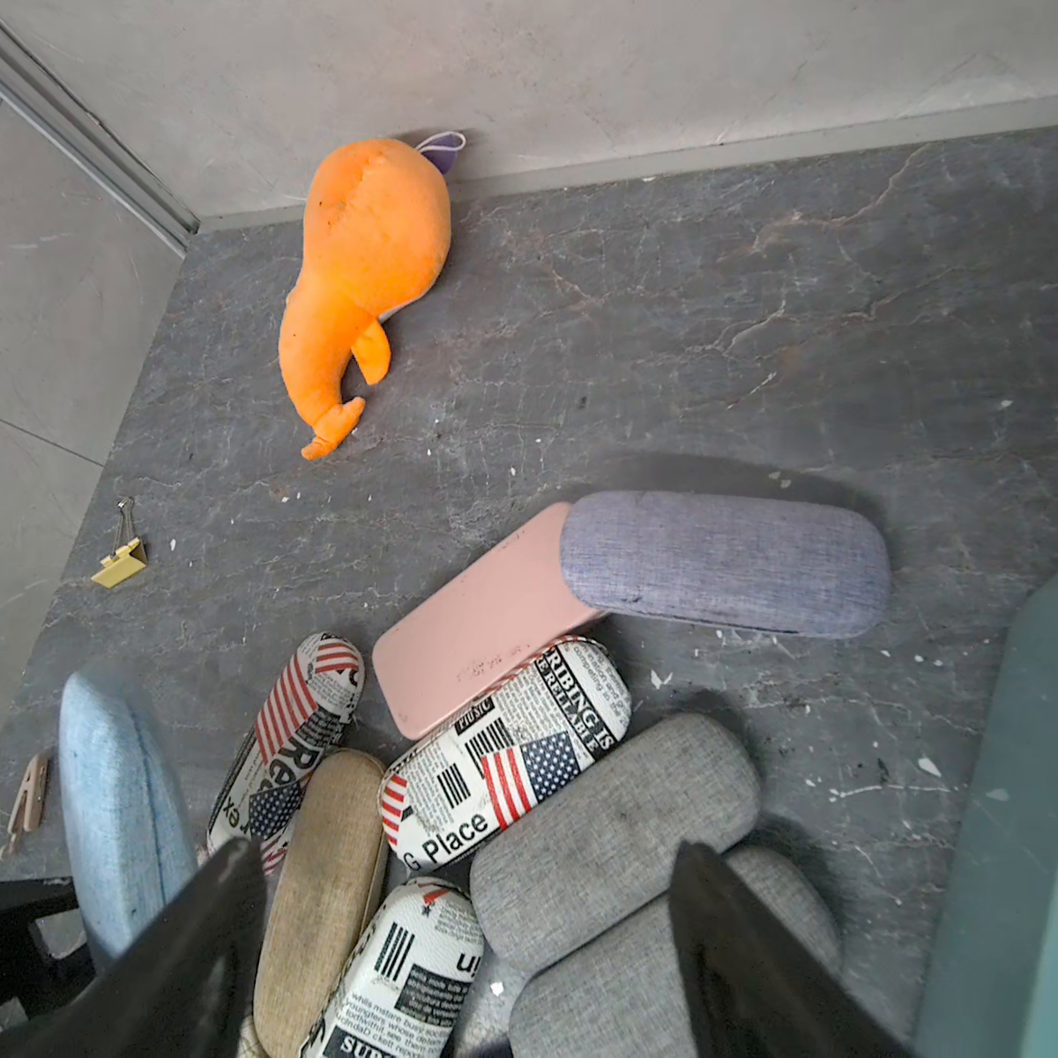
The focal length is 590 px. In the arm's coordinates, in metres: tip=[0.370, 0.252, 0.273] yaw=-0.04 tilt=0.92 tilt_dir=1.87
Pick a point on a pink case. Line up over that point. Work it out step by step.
Pink case: pixel (508, 607)
Going straight down, the gripper lands at: (665, 812)
Offset right in the picture ≈ -0.078 m
Offset up in the picture ≈ 0.103 m
Picture right, in the arm's axes = (cos(yaw), sin(yaw)) = (cos(-0.04), sin(-0.04)) = (0.999, -0.040)
Picture up, in the arm's axes = (-sin(yaw), cos(yaw)) = (0.040, 0.999)
Move = offset right × picture right + offset up × picture up = -0.078 × (0.999, -0.040) + 0.103 × (0.040, 0.999) = (-0.074, 0.106) m
Target = tip + move = (0.370, 0.252) + (-0.074, 0.106) = (0.296, 0.358) m
Length of the move = √((-0.074)² + 0.106²) = 0.129 m
Lined up to begin with (within 0.02 m)? 0.129 ≥ 0.02, so no
